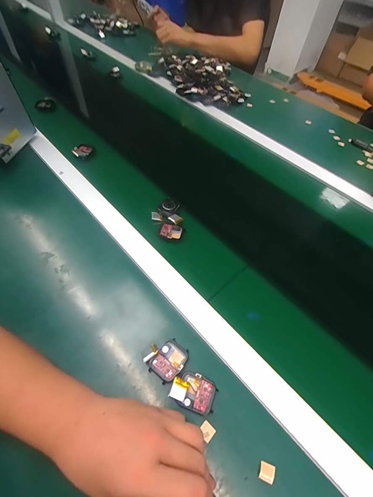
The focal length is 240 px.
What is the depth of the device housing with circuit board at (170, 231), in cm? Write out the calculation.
Endpoints: (159, 229), (182, 234)
True span ≈ 4.1 cm
Span in the image = √((182 − 159)² + (234 − 229)²) = 24 px
Depth = focal length × true span / span in the image = 240 × 4.1 / 24 = 41.0 cm
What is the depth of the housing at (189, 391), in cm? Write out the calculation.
Endpoints: (172, 382), (214, 400)
True span ≈ 5.3 cm
Span in the image = √((214 − 172)² + (400 − 382)²) = 46 px
Depth = focal length × true span / span in the image = 240 × 5.3 / 46 = 27.7 cm
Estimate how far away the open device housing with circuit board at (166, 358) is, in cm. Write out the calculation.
Endpoints: (182, 347), (157, 375)
True span ≈ 4.8 cm
Span in the image = √((182 − 157)² + (375 − 347)²) = 38 px
Depth = focal length × true span / span in the image = 240 × 4.8 / 38 = 30.3 cm
